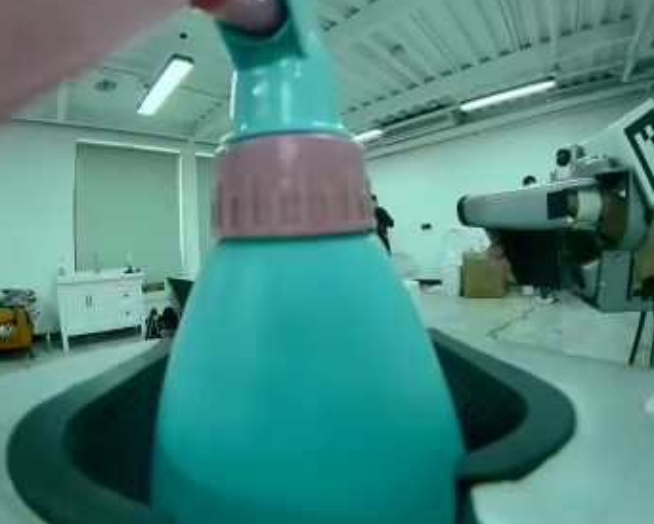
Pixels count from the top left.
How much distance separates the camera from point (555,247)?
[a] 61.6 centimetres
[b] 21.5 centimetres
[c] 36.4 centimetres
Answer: b
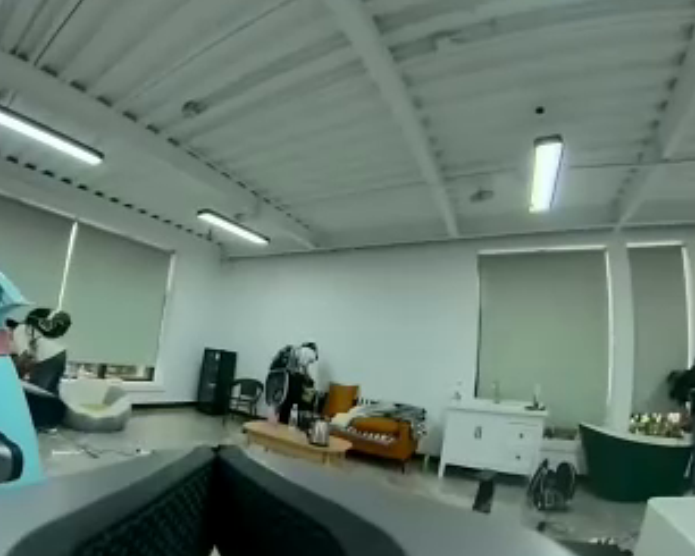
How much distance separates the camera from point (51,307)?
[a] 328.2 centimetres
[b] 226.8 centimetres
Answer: a
